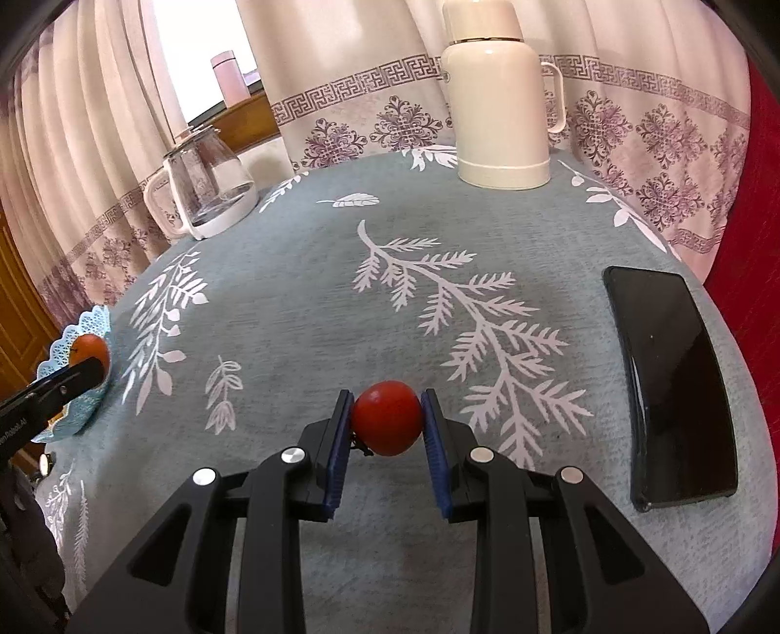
gripper aperture needed for the small red tomato? Tell me briefly. About 2.8 cm.
Depth of the small red tomato from the viewer? Tell me briefly. It's roughly 10.4 cm from the lens.
How much distance separates the camera from the cream thermos? Tell me briefly. About 23.8 cm.
